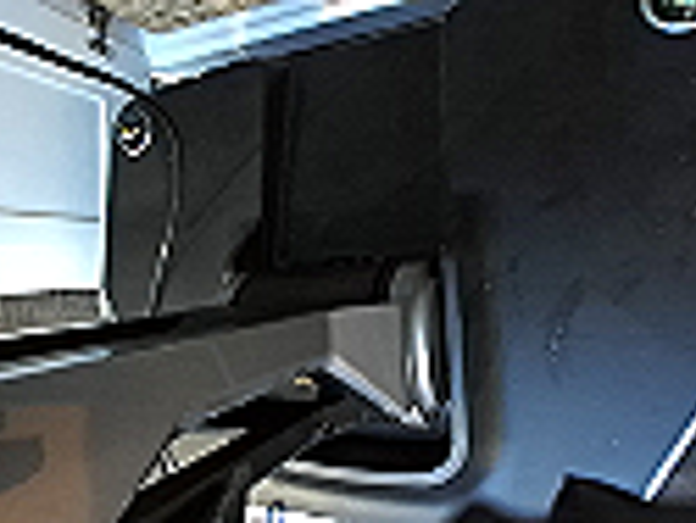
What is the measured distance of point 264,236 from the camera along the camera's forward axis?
499 millimetres

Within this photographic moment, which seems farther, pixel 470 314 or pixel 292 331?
pixel 470 314

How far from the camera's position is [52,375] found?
120 mm

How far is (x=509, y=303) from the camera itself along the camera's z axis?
0.39 m

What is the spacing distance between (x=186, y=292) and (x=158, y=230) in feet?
0.28

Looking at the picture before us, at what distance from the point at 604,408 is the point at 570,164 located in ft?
0.61

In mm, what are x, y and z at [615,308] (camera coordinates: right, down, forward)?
(195, 35, 366)

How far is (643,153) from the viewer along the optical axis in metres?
0.37

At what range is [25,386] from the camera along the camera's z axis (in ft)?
0.37

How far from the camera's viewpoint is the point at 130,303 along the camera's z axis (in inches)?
21.92

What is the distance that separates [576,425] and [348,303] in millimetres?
189

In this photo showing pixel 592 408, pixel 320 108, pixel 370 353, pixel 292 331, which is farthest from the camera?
pixel 320 108

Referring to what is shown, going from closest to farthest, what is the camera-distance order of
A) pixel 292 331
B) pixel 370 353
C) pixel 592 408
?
1. pixel 292 331
2. pixel 370 353
3. pixel 592 408

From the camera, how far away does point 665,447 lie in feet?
1.12

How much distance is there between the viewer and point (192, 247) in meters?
0.53

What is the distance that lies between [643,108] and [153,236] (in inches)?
19.26

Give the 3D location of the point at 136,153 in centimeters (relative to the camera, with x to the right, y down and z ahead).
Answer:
(-25.6, -13.1, 57.3)

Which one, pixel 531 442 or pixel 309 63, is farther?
pixel 309 63

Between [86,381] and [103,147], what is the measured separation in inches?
27.29

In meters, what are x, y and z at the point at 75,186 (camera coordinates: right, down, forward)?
(-0.401, -0.110, 0.691)

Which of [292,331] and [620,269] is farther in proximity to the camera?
[620,269]

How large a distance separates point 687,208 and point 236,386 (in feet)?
1.12

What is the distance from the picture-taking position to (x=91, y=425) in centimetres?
12.8
